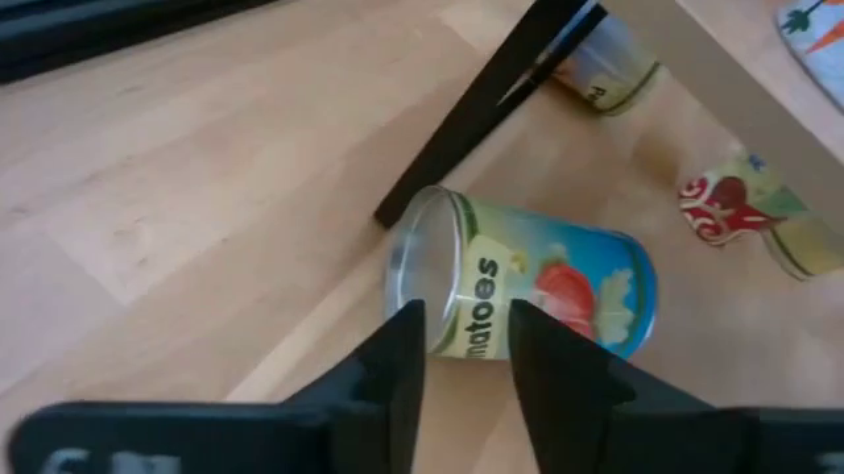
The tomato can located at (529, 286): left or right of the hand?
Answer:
Right
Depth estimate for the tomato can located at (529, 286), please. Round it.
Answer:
About 14 cm
